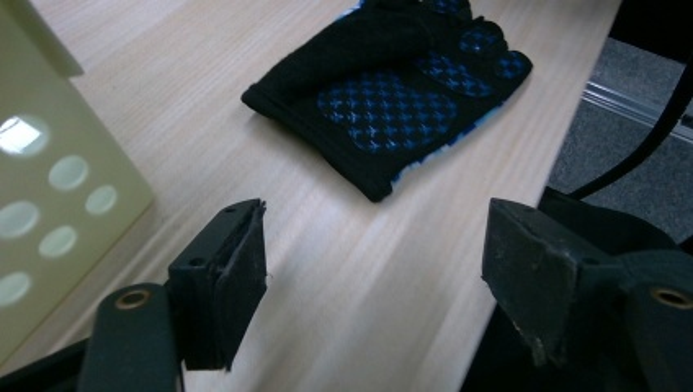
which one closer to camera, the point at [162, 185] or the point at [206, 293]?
point at [206, 293]
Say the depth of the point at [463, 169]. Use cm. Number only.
13.9
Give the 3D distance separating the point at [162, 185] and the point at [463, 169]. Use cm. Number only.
11.3
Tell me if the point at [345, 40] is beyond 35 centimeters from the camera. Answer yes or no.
No.
